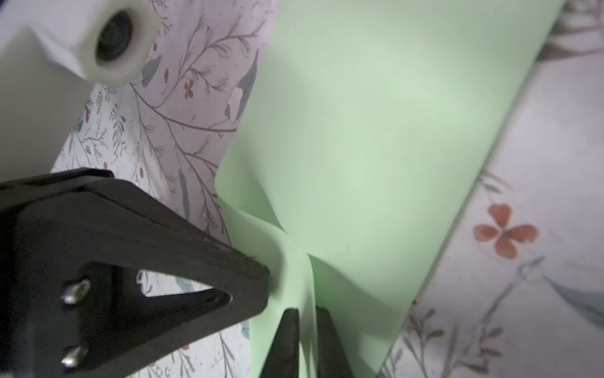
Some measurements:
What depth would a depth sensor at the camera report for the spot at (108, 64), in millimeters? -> 93 millimetres
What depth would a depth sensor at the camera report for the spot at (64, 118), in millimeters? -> 99 millimetres
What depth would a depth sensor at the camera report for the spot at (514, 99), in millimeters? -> 64 millimetres
